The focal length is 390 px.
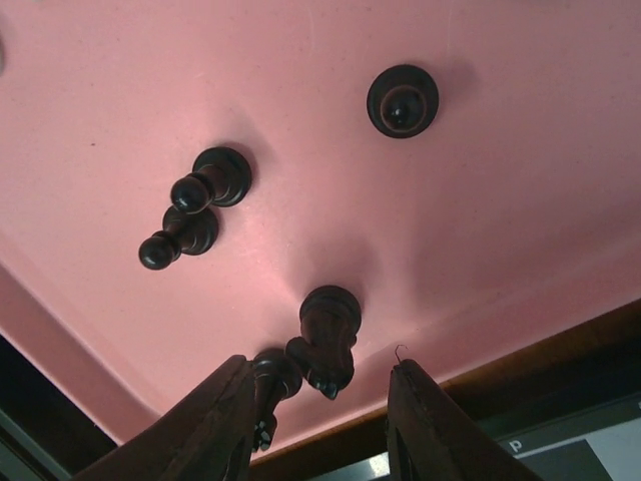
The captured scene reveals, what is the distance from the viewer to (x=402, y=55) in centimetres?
8.6

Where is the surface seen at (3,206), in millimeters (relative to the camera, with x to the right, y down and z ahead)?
(-101, -10, 123)

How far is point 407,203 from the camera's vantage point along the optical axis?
0.10m

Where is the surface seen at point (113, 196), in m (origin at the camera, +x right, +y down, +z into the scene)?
(-0.061, -0.013, 0.114)

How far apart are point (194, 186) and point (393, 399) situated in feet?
0.21

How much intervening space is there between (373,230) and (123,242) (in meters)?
0.08

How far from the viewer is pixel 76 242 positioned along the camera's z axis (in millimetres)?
123

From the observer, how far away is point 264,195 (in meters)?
0.10

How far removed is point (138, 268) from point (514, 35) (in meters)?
0.12

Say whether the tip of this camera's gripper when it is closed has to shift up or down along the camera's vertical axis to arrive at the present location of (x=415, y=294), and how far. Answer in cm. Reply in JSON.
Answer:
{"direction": "up", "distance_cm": 1.9}

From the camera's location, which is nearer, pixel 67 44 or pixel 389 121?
pixel 389 121

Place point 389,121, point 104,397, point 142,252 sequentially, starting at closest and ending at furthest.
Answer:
point 389,121 → point 142,252 → point 104,397

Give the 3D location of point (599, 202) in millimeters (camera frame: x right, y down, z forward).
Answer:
(64, -9, 90)

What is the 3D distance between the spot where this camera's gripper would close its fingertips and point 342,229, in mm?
38

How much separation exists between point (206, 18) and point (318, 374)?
0.09 metres

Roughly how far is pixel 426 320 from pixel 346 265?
28mm

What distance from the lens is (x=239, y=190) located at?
0.10m

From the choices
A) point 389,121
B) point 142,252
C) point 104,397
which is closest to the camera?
point 389,121

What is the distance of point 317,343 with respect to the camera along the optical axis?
3.80 inches

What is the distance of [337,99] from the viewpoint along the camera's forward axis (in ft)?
0.30

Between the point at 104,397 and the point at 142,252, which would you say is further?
the point at 104,397

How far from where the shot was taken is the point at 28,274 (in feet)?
0.43

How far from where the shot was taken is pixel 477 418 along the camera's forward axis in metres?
0.11

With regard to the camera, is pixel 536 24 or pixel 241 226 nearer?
pixel 536 24

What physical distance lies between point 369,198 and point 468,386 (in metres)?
0.07

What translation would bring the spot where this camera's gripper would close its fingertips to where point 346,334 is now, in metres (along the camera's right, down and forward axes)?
(0.005, -0.010, 0.006)

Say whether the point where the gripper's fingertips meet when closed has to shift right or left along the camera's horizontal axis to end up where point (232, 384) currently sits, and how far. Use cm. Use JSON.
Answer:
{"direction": "left", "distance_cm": 1.7}
